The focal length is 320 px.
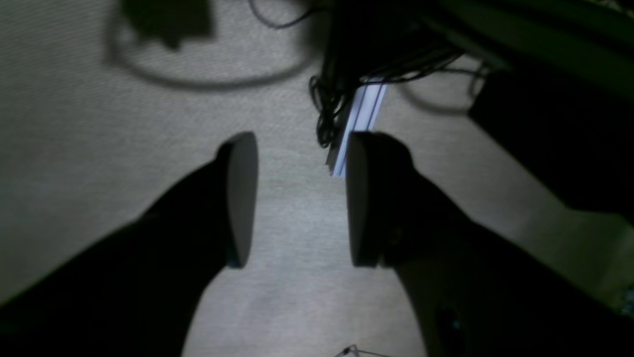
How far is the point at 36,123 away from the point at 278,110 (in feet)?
1.171

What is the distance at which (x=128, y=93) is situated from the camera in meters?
0.444

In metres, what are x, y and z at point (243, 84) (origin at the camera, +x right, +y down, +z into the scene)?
(-0.107, -0.138, 0.458)

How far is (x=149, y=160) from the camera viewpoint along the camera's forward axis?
0.507 metres

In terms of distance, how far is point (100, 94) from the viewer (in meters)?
0.440

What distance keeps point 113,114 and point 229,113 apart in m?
0.168

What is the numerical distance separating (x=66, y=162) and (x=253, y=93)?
0.324 meters

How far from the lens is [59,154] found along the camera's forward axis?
19.04 inches

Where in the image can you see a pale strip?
(360,122)

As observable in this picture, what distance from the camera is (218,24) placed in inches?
16.07

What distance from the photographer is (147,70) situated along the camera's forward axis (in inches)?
16.91

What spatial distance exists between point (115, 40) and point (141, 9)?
57mm

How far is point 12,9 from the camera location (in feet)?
1.209

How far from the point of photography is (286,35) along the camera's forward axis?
426mm

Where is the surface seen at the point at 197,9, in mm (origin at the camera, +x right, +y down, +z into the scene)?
(-152, -215, 395)
